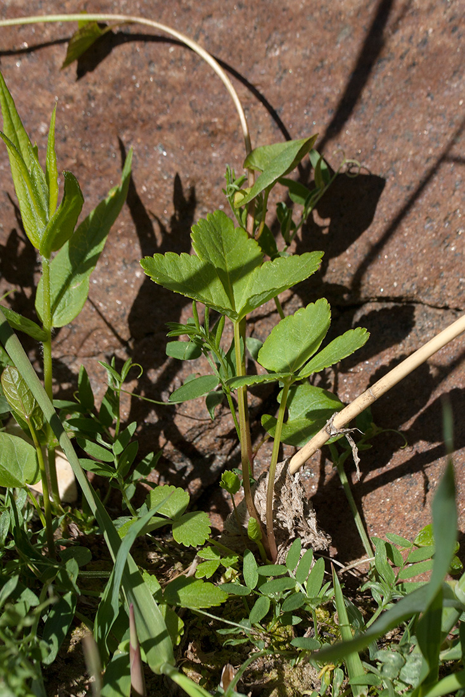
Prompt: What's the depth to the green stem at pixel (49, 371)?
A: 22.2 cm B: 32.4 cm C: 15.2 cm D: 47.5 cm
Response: B: 32.4 cm

